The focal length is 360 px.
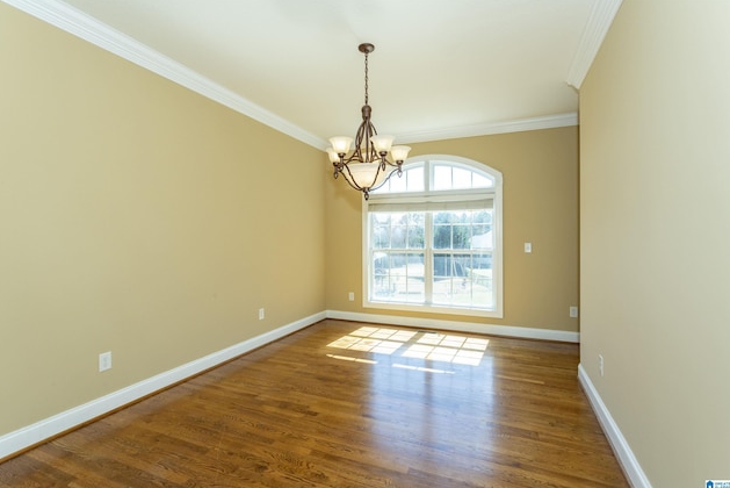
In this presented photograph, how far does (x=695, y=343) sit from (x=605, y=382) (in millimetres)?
1320

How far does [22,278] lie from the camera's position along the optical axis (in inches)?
83.3

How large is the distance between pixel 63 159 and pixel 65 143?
110 millimetres

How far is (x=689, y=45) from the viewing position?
1.30m

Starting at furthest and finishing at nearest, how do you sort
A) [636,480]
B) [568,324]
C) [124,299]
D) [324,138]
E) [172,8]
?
[324,138] → [568,324] → [124,299] → [172,8] → [636,480]

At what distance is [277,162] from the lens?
14.4 ft

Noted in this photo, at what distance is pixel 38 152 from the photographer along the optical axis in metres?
2.19

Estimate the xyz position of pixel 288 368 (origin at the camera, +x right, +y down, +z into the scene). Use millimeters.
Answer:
(-747, 1216, 3463)

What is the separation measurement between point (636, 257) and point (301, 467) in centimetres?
212

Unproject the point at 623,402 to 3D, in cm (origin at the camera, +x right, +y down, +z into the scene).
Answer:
(147, 90, 202)

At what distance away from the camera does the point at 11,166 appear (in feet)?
6.77

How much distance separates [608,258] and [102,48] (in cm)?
375

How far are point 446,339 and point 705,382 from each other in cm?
328

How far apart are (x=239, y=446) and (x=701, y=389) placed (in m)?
2.28

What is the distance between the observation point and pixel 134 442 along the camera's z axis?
2.23 m

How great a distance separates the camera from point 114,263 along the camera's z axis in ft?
8.55

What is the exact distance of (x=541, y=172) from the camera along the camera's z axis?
438 cm

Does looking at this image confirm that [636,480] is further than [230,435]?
No

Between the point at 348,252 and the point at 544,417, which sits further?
the point at 348,252

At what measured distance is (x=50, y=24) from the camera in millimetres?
2226

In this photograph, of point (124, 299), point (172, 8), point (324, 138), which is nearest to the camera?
point (172, 8)

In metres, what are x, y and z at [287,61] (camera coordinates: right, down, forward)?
(-0.64, -1.51, 2.93)
